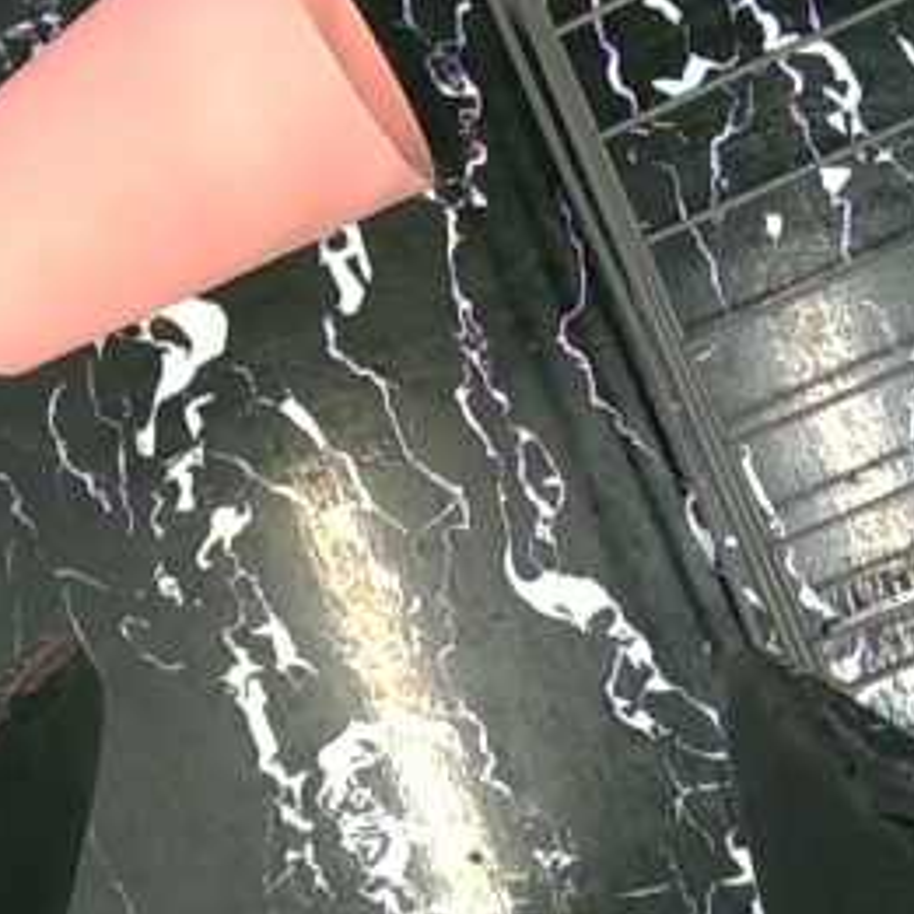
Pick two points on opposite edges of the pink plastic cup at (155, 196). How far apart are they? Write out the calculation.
Actual span ≈ 7.2 cm
Opposite edges: (70, 26), (203, 292)
Span in the image = √((203 - 70)² + (292 - 26)²) = 297 px
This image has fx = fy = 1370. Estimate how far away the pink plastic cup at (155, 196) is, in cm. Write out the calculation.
Depth = focal length · actual span / span in the image = 1370 · 7.2 / 297 = 33.2 cm
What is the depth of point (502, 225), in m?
0.392
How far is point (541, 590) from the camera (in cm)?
40.6
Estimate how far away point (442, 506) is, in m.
0.405
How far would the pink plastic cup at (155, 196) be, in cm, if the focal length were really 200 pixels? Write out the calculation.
Depth = focal length · actual span / span in the image = 200 · 7.2 / 297 = 4.8 cm
